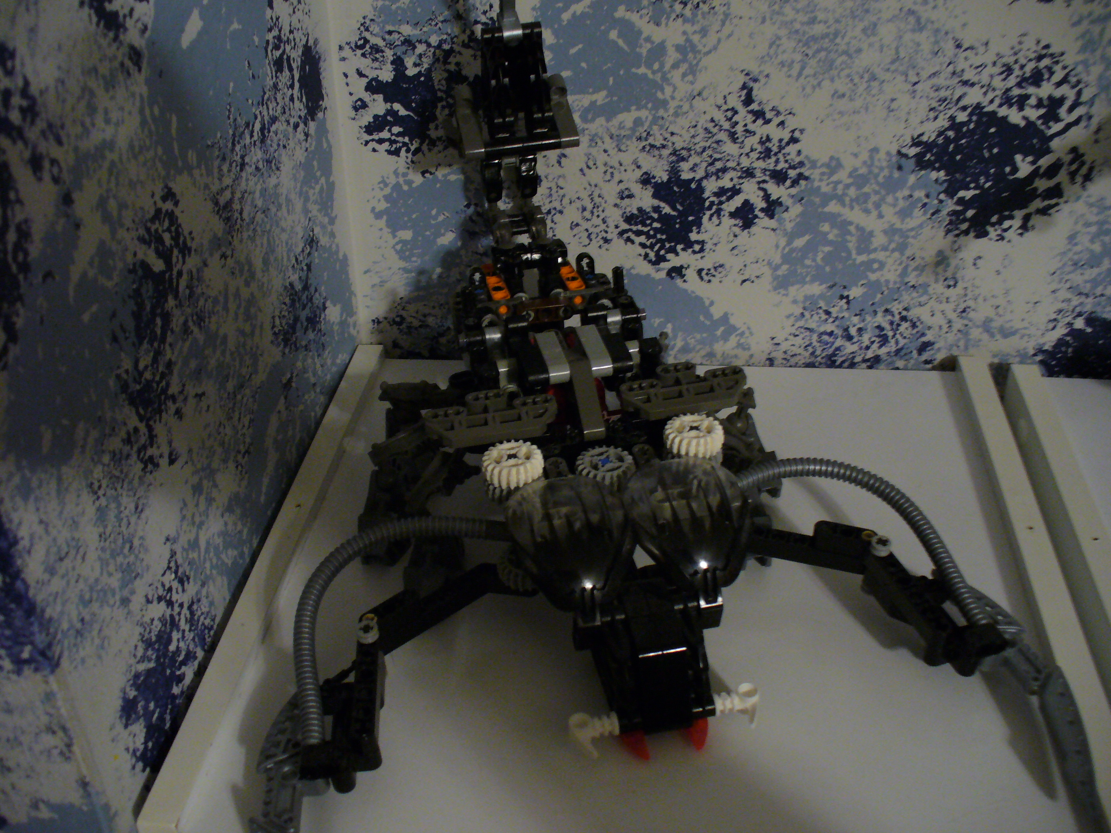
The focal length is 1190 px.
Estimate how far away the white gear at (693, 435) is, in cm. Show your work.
Edges: (663, 437), (724, 437)
True size ≈ 2.2 cm
Size in pixels = 724 − 663 = 61 px
Distance = focal length × true size ÷ size in pixels = 1190 × 2.2 ÷ 61 = 42.9 cm
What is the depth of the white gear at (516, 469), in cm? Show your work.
Edges: (481, 466), (543, 466)
True size ≈ 2.2 cm
Size in pixels = 543 − 481 = 62 px
Distance = focal length × true size ÷ size in pixels = 1190 × 2.2 ÷ 62 = 42.2 cm
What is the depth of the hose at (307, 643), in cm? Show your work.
Edges: (504, 523), (302, 739)
True size ≈ 9.9 cm
Size in pixels = √((504 − 302)² + (739 − 523)²) = 296 px
Distance = focal length × true size ÷ size in pixels = 1190 × 9.9 ÷ 296 = 39.8 cm
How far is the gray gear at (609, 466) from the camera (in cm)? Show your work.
Edges: (581, 453), (631, 476)
True size ≈ 2.0 cm
Size in pixels = √((631 − 581)² + (476 − 453)²) = 55 px
Distance = focal length × true size ÷ size in pixels = 1190 × 2.0 ÷ 55 = 43.3 cm
